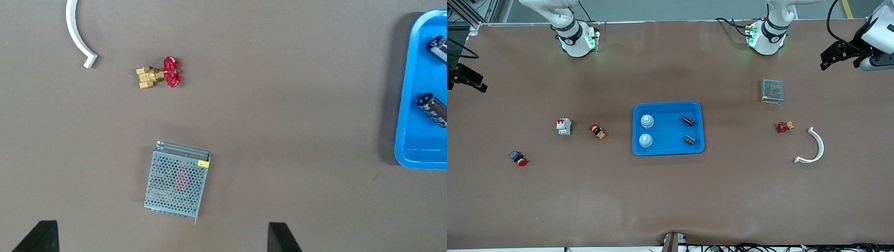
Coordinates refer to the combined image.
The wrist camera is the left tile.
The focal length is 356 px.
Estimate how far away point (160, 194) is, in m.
0.640
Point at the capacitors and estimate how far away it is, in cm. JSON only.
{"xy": [446, 49], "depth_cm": 54.9}
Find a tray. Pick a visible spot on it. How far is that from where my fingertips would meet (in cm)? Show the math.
Where the fingertips would meet: pixel (162, 241), depth ≈ 16.4 cm
Tray: pixel (416, 145), depth ≈ 62.0 cm
Ahead = object depth - fingertip depth = 62.0 - 16.4 = 45.6 cm
Right of the fingertips ≈ 41.7 cm
Down from the fingertips ≈ 0.4 cm
Straight-line distance = √(ahead² + right² + down²) = √(45.6² + 41.7² + 0.4²) = 61.8 cm
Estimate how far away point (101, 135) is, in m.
0.656
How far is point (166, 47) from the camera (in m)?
0.615
